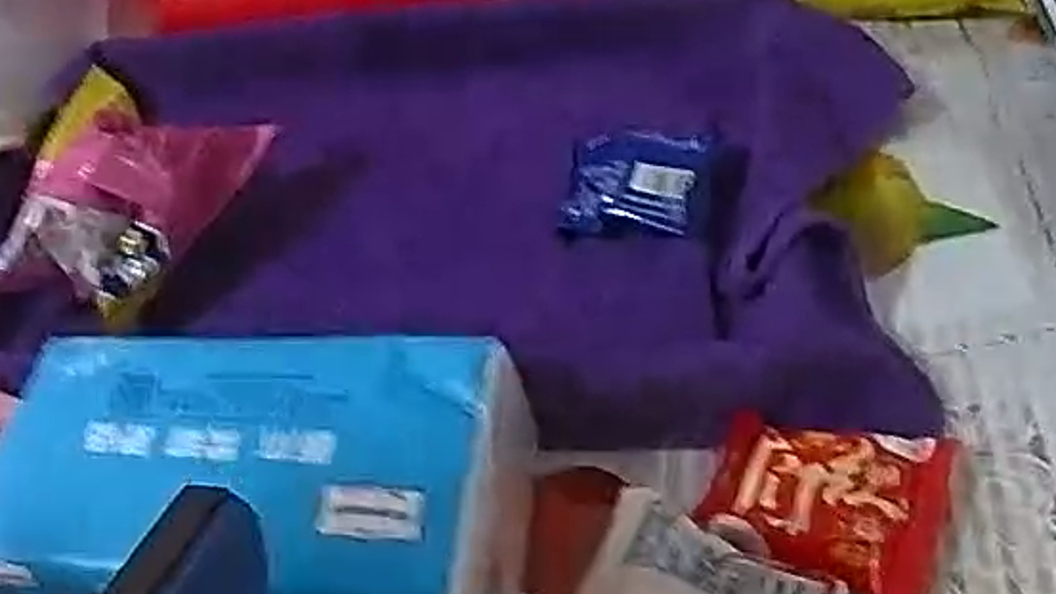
Which direction, left or right from the camera's perspective, does the red packet at [823, 501] travel if someone pushes it directly toward the blue tissue pack?
[A] right
[B] left
B

The gripper is over the red packet at [823, 501] and must go to the blue tissue pack. Which way across the image should it move, left or right?
[A] right
[B] left
B

